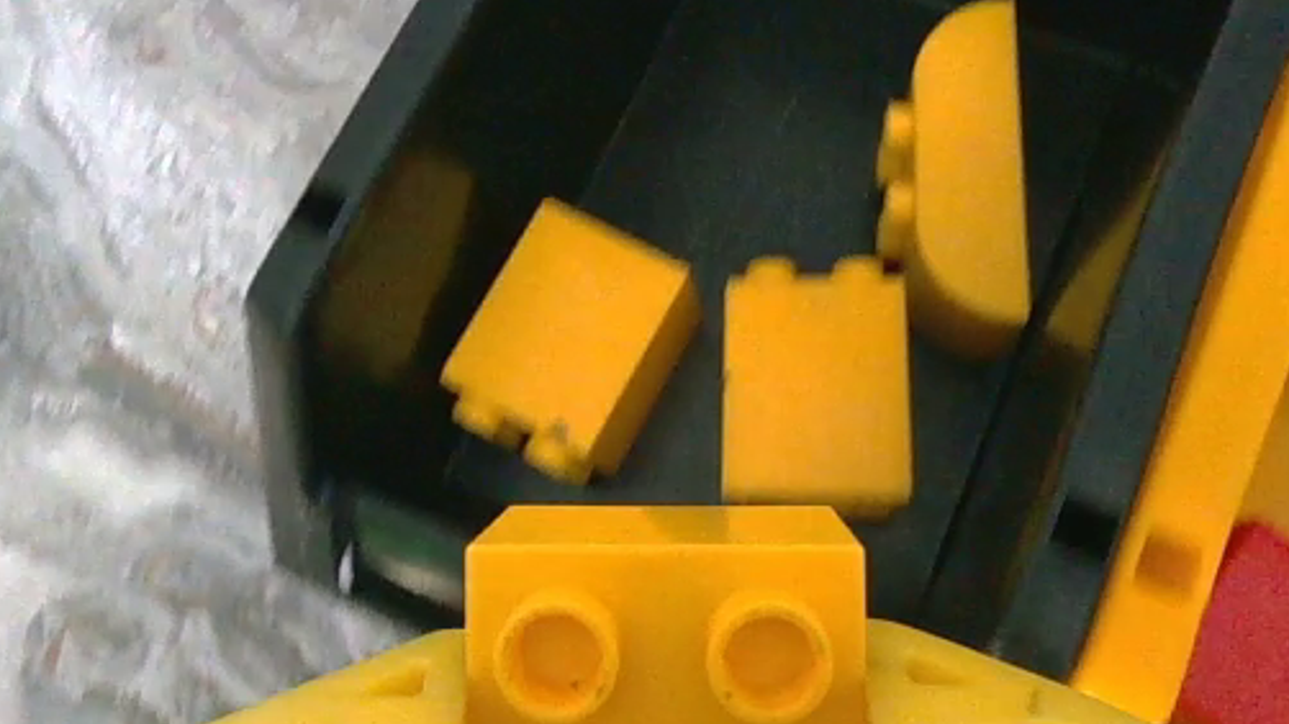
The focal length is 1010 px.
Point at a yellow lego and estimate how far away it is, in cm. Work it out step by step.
Location: (815, 396)
Edges: (725, 388), (907, 388)
Apparent size = 907 - 725 = 182 px
True size ≈ 3.1 cm
Distance = focal length * true size / apparent size = 1010 * 3.1 / 182 = 17.2 cm
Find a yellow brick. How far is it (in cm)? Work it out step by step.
Location: (666, 653)
Edges: (468, 711), (864, 711)
Apparent size = 864 - 468 = 396 px
True size ≈ 2.9 cm
Distance = focal length * true size / apparent size = 1010 * 2.9 / 396 = 7.4 cm
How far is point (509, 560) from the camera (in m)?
0.07
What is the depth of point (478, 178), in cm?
17.6
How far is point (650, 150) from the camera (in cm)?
22.5
